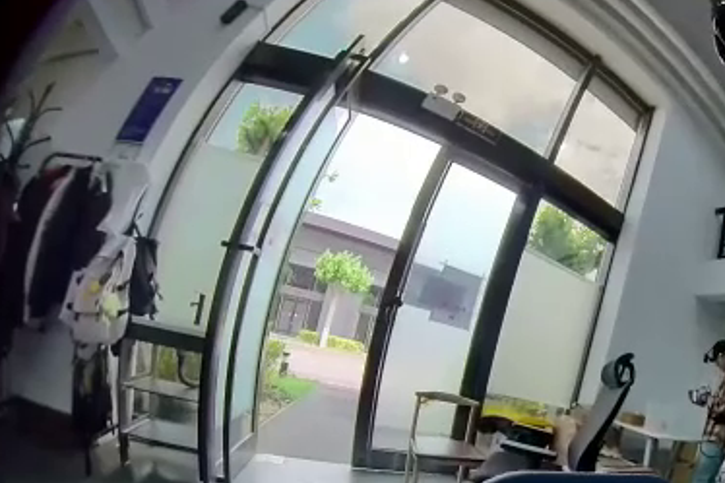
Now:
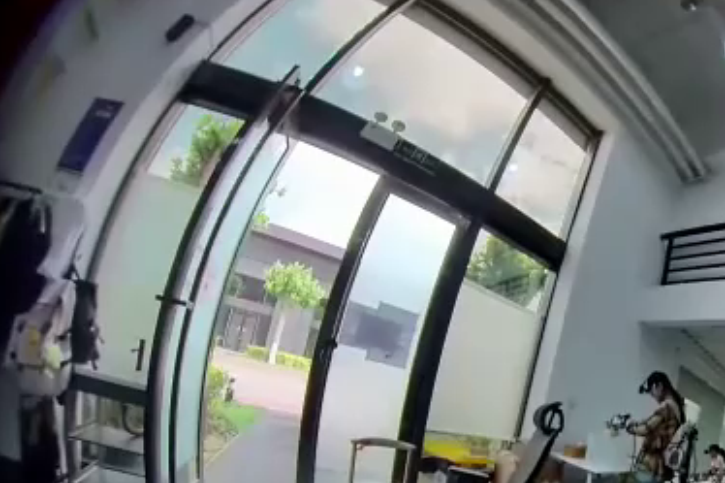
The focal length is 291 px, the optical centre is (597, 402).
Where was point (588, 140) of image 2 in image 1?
[640, 116]
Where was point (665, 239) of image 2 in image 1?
[720, 213]
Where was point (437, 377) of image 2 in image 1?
[499, 339]
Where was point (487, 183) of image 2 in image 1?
[546, 153]
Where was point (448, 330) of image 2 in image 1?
[510, 295]
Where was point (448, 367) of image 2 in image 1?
[510, 331]
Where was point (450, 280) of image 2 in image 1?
[512, 246]
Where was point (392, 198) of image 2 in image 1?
[455, 167]
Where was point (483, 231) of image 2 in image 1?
[543, 201]
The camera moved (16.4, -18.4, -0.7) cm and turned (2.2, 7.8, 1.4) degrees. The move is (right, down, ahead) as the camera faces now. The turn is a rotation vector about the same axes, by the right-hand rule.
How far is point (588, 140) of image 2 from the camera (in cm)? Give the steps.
Match in image 1: (640, 116)
Lens distortion: too large to triangulate
Depth by eye ≈ 282.9 cm
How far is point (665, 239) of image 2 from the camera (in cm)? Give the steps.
Match in image 1: (720, 213)
Lens distortion: too large to triangulate
Depth by eye ≈ 347.2 cm
